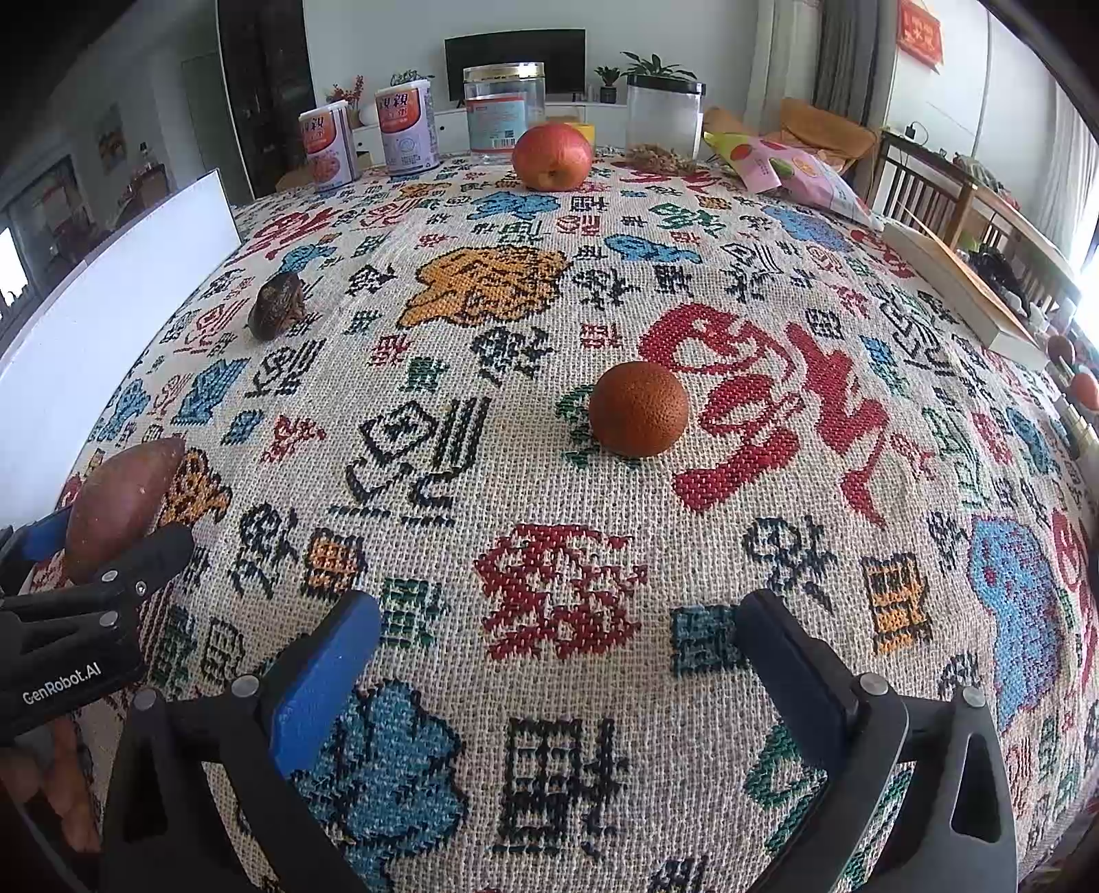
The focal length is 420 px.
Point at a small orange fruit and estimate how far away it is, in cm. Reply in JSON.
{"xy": [639, 409], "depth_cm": 12.5}
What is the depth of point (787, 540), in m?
0.122
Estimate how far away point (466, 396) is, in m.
0.159
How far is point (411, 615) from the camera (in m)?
0.110
